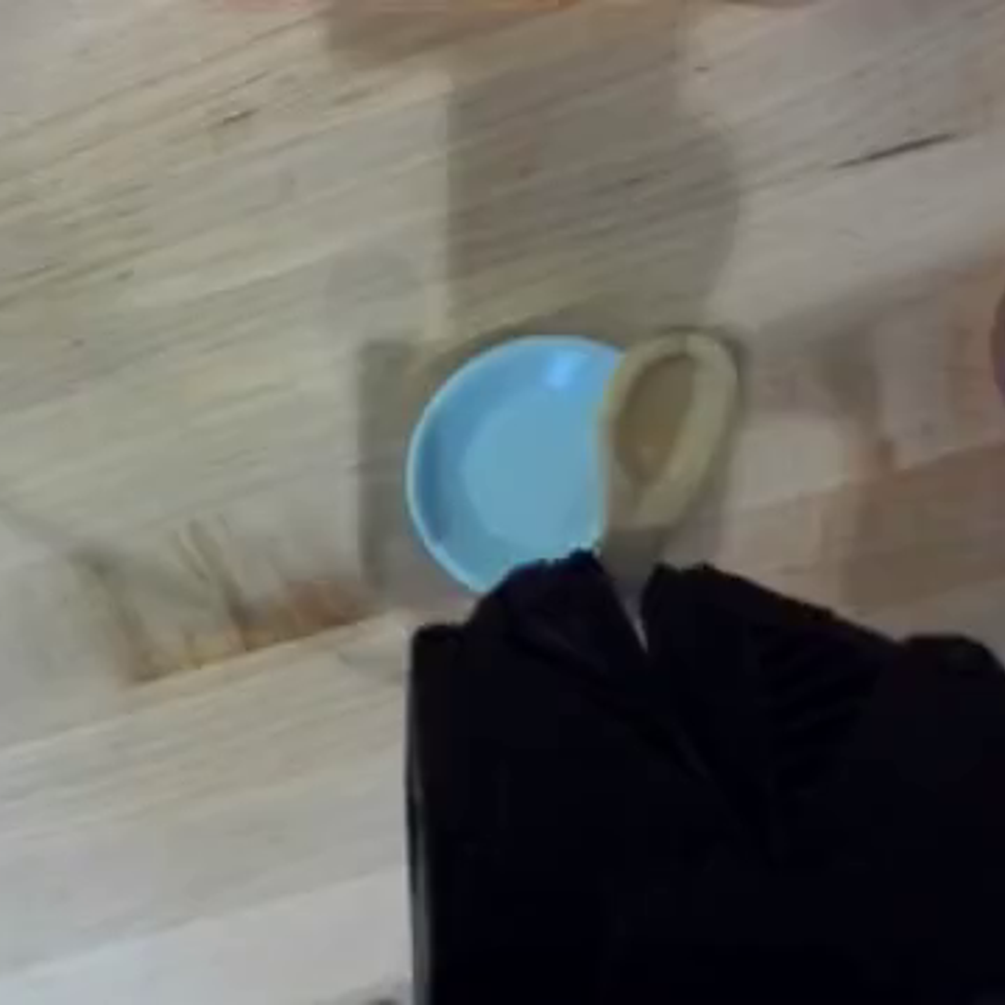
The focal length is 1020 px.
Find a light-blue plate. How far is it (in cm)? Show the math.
Position in the image: (503, 448)
Endpoints: (407, 453), (599, 470)
Size in the image = sqrt((599 - 407)^2 + (470 - 453)^2) = 193 px
True size ≈ 5.7 cm
Distance from the camera = focal length * true size / size in the image = 1020 * 5.7 / 193 = 30.1 cm
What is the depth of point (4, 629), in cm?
30.5
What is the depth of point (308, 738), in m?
0.323
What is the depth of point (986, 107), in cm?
26.9
